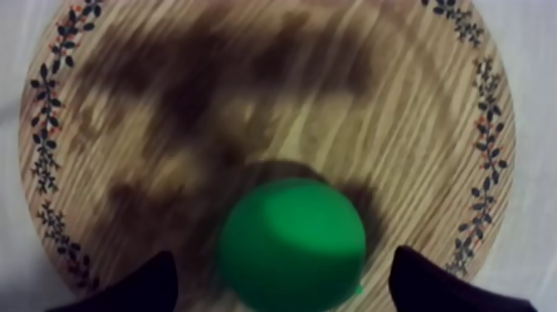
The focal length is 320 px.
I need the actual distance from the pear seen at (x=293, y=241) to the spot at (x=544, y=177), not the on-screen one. I'd say 0.20 metres.
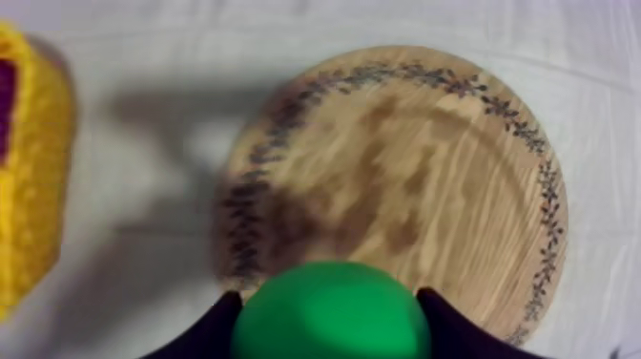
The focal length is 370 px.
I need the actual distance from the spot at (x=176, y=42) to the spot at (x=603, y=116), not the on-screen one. I'd say 0.43 metres.
